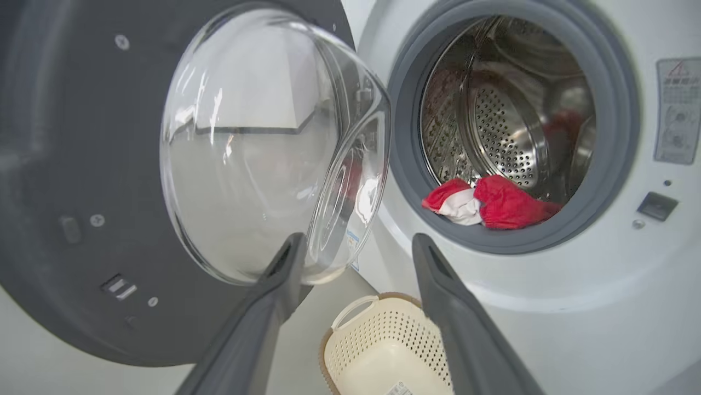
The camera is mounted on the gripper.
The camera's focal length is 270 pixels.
Prompt: How far from the camera would you say pixel <110, 206> is, in cm? Use a full sentence.
Response: The camera sees pixel <110, 206> at a depth of 15.9 centimeters.

Prompt: between pixel <633, 241> and pixel <107, 269> which is further from camera
Use a full sentence.
Response: Of pixel <633, 241> and pixel <107, 269>, the one sitting further away is pixel <633, 241>.

Prompt: Which one is less deep in the scene, pixel <528, 175> or pixel <93, 268>? Use a full sentence.
Response: Measured from the camera, the closer of pixel <528, 175> and pixel <93, 268> is pixel <93, 268>.

Prompt: How far off is pixel <536, 95> from whoever took this picture, in cm? Use a full sentence.
Response: Pixel <536, 95> lies at roughly 53.7 centimeters from the camera.

Prompt: Tell me how far into the scene pixel <596, 83> sits, measured from the camera. Use cm. Use a full sentence.
Response: The camera is separated from pixel <596, 83> by 22.4 centimeters.

Prompt: I'm wondering how far pixel <633, 241> is from pixel <93, 268>. Use cm. Use a full sentence.
Response: The straight-line distance between pixel <93, 268> and pixel <633, 241> is 43.8 centimeters.

